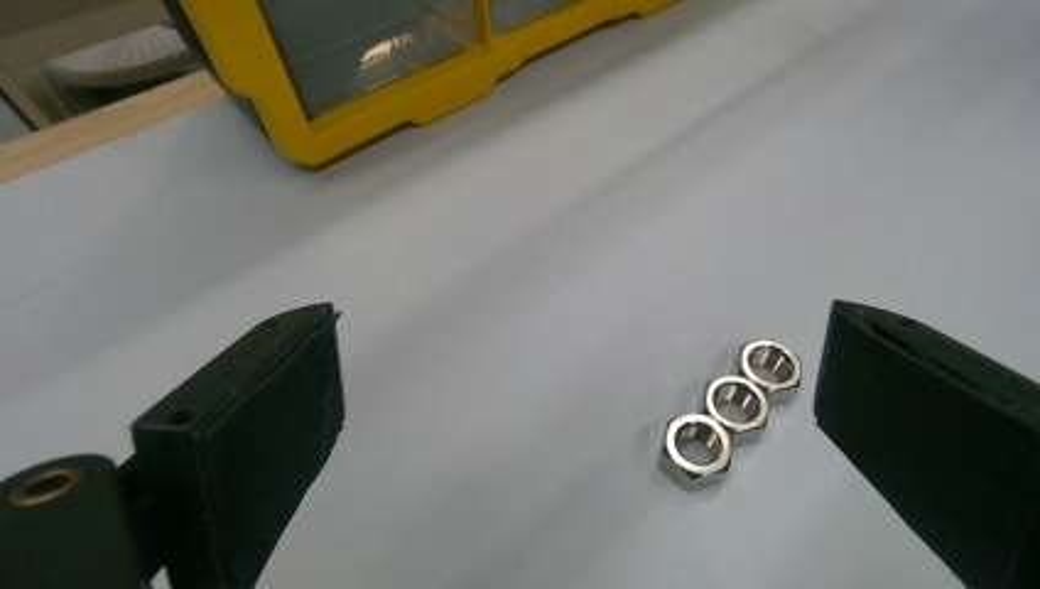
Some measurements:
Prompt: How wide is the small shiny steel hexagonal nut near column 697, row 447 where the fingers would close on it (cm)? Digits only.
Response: 2.2

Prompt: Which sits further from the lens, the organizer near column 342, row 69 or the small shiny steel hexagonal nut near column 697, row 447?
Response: organizer

